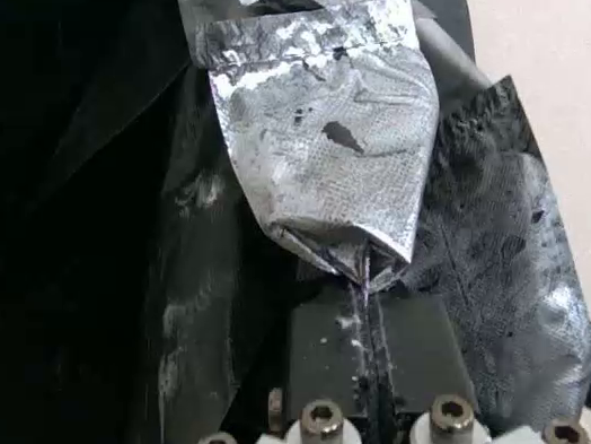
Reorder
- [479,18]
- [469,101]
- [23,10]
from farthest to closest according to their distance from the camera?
[479,18] → [23,10] → [469,101]

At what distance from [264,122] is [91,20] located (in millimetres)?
143

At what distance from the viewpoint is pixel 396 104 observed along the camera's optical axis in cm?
16.0

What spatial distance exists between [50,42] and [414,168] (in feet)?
0.601

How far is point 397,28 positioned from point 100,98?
15.3 centimetres

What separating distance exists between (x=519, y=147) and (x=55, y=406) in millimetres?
243

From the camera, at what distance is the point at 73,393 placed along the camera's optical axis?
290 millimetres

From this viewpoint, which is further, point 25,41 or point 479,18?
point 479,18

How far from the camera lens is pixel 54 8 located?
9.89 inches

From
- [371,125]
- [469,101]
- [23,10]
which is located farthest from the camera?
[23,10]

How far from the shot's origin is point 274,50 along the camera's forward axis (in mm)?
164

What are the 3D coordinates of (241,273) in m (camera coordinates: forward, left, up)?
(0.159, 0.015, -0.011)

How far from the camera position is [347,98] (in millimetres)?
159

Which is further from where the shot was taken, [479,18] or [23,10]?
[479,18]

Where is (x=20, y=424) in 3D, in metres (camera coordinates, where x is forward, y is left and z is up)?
(0.283, 0.140, -0.078)

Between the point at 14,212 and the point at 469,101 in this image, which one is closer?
the point at 469,101

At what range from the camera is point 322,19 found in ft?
0.553

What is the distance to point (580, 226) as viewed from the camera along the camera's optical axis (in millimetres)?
553

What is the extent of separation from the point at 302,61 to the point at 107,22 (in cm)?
13.9

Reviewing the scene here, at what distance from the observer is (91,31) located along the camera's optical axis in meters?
0.260

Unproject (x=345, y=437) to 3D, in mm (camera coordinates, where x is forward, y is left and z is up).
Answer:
(103, -10, -31)

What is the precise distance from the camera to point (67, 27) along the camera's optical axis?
255 mm

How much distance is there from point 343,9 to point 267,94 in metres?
0.034
